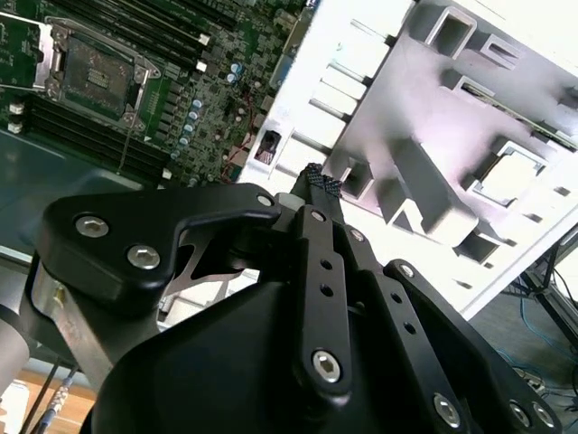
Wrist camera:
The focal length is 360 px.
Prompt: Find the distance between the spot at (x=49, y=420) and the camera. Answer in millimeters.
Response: about 515 mm

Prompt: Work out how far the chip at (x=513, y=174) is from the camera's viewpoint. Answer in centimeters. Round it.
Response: about 36 cm

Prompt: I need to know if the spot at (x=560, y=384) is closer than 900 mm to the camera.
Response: no

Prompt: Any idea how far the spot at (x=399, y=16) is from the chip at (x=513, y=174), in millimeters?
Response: about 195 mm

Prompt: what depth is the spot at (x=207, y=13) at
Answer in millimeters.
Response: about 297 mm

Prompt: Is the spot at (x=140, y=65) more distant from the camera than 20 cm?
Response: yes

